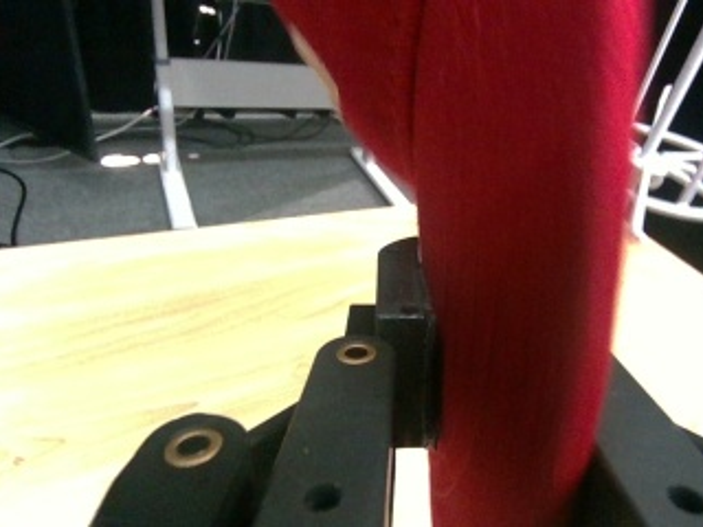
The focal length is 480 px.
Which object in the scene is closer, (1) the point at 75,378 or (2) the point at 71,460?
(2) the point at 71,460

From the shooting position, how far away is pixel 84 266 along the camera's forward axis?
396 millimetres

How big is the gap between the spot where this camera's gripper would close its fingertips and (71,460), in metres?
0.257

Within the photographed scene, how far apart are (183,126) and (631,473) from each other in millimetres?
2016

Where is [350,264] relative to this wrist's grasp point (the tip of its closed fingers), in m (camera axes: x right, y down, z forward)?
(-0.020, -0.007, 0.337)

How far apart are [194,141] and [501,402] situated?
1.881 metres

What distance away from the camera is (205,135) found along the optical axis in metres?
1.851

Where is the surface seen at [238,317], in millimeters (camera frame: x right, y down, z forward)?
(-86, 41, 376)

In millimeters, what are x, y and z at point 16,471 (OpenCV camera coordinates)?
(-175, 109, 266)

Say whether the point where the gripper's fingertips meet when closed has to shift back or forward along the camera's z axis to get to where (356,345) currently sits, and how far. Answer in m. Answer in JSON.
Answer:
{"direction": "back", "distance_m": 0.035}

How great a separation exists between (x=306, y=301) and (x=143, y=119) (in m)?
1.654

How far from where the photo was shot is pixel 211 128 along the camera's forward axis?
1907 millimetres

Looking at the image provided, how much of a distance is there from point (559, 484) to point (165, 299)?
1.189ft

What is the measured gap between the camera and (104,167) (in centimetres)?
155.1

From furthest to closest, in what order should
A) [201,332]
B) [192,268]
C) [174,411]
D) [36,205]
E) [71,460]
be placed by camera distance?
[36,205], [192,268], [201,332], [174,411], [71,460]

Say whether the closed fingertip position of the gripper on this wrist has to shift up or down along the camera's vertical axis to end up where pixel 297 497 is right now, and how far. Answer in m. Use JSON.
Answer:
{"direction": "down", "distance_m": 0.017}

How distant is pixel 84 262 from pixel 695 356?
1.773ft

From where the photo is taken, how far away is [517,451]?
6.5 cm

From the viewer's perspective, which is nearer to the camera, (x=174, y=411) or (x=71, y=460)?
(x=71, y=460)

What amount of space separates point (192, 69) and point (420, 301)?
1.526 meters

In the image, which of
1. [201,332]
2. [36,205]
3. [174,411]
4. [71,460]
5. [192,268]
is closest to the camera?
[71,460]

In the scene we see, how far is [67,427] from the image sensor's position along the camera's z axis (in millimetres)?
289

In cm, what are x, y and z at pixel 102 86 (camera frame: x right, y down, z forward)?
(-84.9, -60.7, 170.6)

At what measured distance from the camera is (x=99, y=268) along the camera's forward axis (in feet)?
1.298

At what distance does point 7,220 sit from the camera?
1.294m

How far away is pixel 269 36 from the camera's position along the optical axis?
5.344 ft
